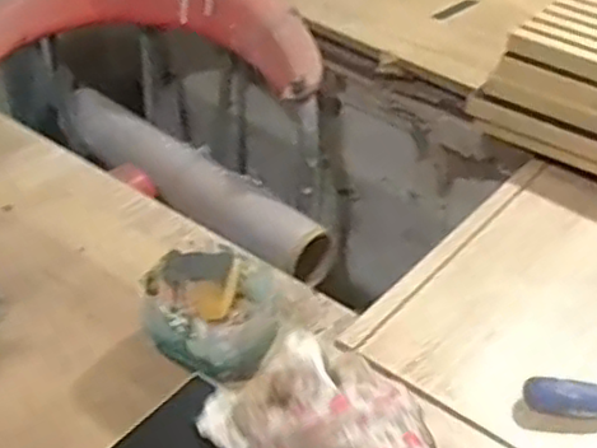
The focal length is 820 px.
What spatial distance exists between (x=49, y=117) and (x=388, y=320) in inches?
30.69

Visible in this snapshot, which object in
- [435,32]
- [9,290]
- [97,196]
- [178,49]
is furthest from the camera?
[178,49]

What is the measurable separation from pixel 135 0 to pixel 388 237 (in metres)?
0.478

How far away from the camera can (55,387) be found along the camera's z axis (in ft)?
2.039

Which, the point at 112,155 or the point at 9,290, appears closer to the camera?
the point at 9,290

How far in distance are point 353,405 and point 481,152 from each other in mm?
652

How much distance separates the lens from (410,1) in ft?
3.813

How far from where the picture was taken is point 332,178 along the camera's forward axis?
1.243 meters

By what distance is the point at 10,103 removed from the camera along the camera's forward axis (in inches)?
49.39

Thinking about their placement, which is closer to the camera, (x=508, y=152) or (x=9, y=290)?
(x=9, y=290)

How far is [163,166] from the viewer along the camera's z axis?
43.18 inches

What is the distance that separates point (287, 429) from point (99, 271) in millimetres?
341

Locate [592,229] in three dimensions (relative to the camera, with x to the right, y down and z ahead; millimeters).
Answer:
(298, 6, 821)

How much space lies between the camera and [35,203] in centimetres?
78.1

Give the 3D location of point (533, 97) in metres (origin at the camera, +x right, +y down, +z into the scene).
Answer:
(0.258, -0.139, 0.893)

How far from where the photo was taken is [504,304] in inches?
28.91

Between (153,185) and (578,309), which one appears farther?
(153,185)

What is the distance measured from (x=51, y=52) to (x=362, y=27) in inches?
17.44

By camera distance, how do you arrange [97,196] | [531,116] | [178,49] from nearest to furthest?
[97,196]
[531,116]
[178,49]

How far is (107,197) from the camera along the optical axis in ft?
2.670

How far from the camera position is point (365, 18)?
1.137 m

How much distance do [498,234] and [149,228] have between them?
0.338 m

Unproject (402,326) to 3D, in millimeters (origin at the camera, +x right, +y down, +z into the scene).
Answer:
(88, 87, 692)
